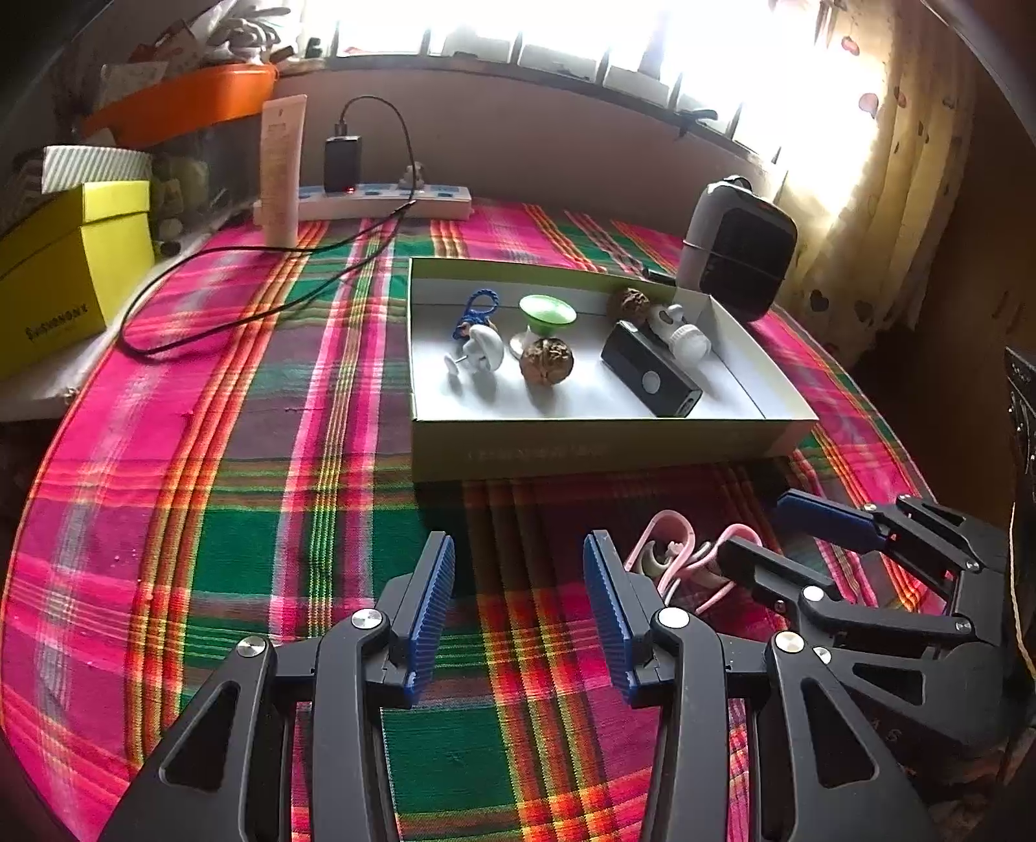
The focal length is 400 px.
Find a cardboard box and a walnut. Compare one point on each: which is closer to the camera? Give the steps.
Cardboard box: pixel (476, 425), depth ~ 14.0 cm
Walnut: pixel (548, 361), depth ~ 19.8 cm
Compare the depths: 14.0 < 19.8
Closer: cardboard box
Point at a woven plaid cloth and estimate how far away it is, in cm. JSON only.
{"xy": [225, 489], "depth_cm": 13.6}
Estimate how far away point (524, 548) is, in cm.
15.0
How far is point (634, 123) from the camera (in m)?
0.477
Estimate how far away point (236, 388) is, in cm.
17.3
